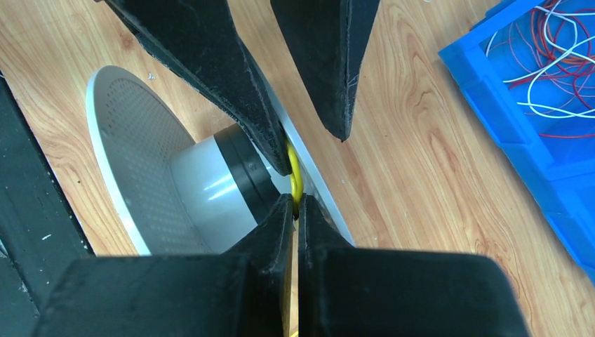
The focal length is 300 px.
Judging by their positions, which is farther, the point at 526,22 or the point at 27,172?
the point at 526,22

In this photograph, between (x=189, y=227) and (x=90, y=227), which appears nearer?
(x=189, y=227)

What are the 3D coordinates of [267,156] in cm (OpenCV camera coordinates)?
(-1.0, -0.4, 11.8)

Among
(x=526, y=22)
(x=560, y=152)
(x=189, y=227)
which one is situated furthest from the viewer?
(x=526, y=22)

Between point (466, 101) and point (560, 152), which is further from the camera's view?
point (466, 101)

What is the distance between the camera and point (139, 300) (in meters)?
0.031

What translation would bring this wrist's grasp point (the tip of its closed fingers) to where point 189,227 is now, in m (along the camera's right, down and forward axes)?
(-0.049, 0.014, 0.008)

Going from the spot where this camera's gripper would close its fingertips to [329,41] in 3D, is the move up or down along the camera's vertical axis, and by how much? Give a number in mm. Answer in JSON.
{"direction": "up", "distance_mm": 57}

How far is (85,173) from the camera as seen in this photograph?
28.7 centimetres

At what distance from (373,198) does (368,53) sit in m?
0.149

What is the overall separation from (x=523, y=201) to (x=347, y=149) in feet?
0.676

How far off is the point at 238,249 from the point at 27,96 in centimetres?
32.0

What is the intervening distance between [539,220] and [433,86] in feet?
0.625

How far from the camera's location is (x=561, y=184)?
10.38 inches

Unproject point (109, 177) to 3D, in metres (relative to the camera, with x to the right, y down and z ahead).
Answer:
(-0.069, 0.004, 0.112)

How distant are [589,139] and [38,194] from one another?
50.4 cm

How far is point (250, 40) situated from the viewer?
0.974ft

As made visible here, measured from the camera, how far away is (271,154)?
0.375 ft

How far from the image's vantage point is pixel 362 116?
30.9cm

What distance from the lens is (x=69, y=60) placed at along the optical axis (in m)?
0.283

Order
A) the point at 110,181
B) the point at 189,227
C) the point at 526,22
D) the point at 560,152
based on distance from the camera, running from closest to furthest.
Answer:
the point at 110,181, the point at 189,227, the point at 560,152, the point at 526,22

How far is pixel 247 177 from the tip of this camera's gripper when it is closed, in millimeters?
31

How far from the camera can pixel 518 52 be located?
315mm

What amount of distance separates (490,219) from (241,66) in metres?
0.345

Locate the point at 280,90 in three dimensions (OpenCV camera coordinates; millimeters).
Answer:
(-14, -76, 301)

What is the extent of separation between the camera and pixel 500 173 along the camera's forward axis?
324 mm

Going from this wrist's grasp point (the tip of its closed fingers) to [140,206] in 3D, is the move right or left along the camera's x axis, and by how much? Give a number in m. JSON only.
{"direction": "left", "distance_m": 0.057}
